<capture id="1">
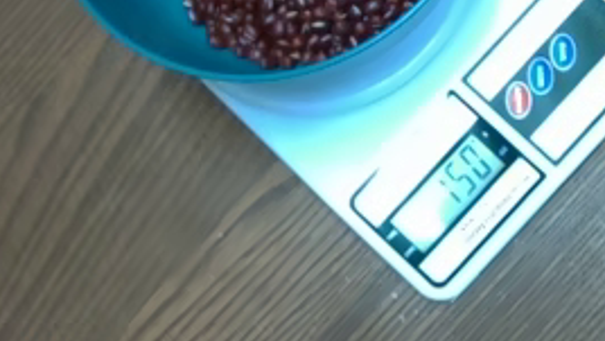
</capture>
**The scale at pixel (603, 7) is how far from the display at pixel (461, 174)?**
0.096 meters

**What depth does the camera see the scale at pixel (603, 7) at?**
0.302 meters

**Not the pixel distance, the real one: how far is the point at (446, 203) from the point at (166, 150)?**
0.143 meters

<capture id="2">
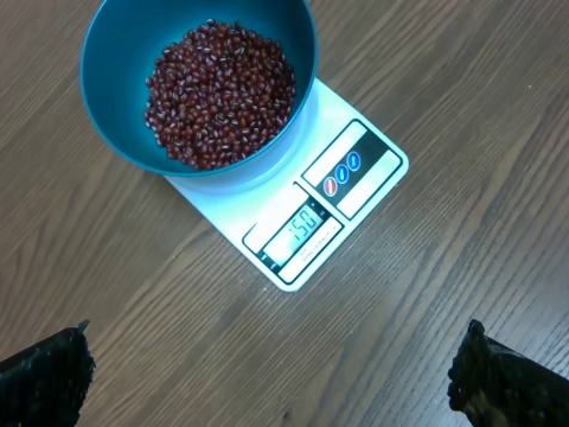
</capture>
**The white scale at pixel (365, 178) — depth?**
0.320 meters

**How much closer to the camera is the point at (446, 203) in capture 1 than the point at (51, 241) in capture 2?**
0.050 meters

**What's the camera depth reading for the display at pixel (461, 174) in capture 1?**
0.313 meters

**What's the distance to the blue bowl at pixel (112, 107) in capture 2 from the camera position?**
0.289 meters

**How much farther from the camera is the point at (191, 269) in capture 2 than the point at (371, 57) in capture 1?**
0.052 meters

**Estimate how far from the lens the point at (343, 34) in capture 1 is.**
0.299 meters

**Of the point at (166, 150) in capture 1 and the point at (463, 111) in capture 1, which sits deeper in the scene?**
the point at (166, 150) in capture 1

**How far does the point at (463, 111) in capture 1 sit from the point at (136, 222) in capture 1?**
0.168 meters

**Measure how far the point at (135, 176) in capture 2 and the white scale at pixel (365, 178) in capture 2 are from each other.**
0.213 meters

